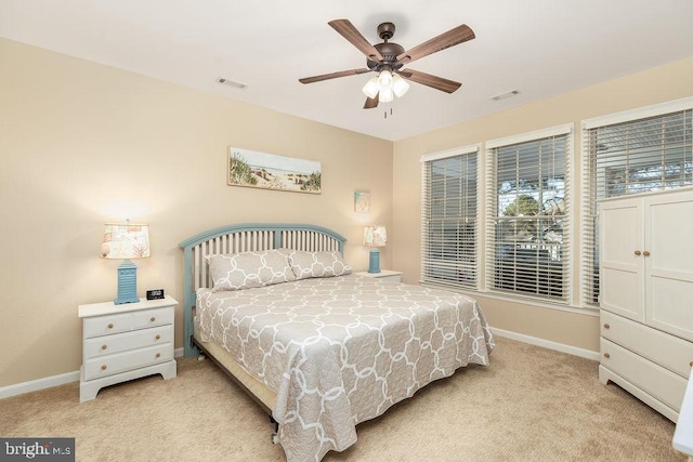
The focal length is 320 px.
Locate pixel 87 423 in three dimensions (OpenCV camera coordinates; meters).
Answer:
(-1.63, 1.21, 2.00)

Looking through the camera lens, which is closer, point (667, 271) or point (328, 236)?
point (667, 271)

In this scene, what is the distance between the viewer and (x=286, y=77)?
292 cm

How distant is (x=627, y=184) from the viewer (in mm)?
2877

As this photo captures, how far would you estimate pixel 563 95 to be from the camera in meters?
3.25

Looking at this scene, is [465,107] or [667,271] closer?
[667,271]

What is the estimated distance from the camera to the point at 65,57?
255 centimetres

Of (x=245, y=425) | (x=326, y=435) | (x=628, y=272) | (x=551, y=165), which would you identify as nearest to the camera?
(x=326, y=435)

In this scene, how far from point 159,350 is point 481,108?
158 inches

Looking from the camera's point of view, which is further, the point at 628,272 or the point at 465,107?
the point at 465,107

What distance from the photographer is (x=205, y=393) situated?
2.37 meters

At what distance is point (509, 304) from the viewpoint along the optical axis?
3680 millimetres

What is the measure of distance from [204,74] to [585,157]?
3.70m

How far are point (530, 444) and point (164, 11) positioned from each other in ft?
11.4

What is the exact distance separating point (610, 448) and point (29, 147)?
4374 mm

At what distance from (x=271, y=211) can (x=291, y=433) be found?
2549 millimetres

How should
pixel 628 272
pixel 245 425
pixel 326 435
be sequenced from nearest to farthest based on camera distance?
pixel 326 435
pixel 245 425
pixel 628 272

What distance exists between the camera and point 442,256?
4.39 m

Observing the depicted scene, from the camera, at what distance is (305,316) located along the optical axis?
6.75ft

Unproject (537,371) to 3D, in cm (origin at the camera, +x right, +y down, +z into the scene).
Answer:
(167, 123, 278)

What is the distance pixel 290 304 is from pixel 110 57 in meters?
2.50

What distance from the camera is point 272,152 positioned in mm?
3727

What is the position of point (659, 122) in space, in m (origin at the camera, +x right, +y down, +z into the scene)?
(2.68, -0.93, 2.72)
